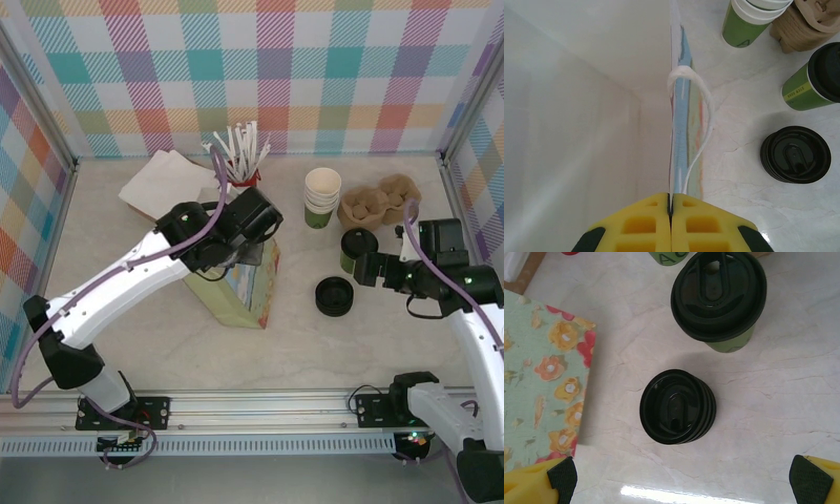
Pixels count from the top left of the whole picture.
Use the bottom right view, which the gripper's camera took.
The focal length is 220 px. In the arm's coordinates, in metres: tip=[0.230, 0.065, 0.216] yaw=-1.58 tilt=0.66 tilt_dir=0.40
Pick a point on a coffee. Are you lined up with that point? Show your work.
Coffee: at (719, 293)
Spot straight below the gripper: (728, 433)
Offset right in the picture ≈ 0.010 m, after correcting for the viewing angle (in raw pixels, the point is left of the landing spot)
Offset up in the picture ≈ 0.128 m
Picture right, in the arm's axes = (cos(yaw), sin(yaw)) = (cos(-1.58), sin(-1.58)) = (-0.009, -1.000)
Picture up, in the arm's axes = (-sin(yaw), cos(yaw)) = (1.000, -0.009)
Move = offset right × picture right + offset up × picture up = 0.010 × (-0.009, -1.000) + 0.128 × (1.000, -0.009) = (0.128, -0.011) m
New position = tip + move = (0.230, 0.065) + (0.128, -0.011) = (0.358, 0.054) m
Length of the move = √(0.128² + (-0.011)²) = 0.128 m
Lined up (within 0.02 m)? 0.128 ≥ 0.02, so no
